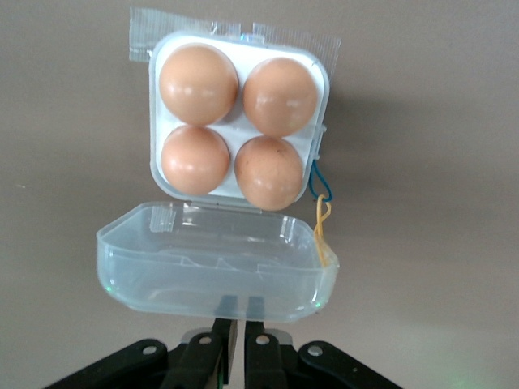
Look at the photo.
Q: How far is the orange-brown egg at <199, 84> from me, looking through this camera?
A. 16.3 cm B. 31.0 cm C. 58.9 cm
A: A.
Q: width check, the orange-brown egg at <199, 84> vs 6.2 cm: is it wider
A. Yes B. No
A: B.
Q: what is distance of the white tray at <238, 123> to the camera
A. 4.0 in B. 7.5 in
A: B.
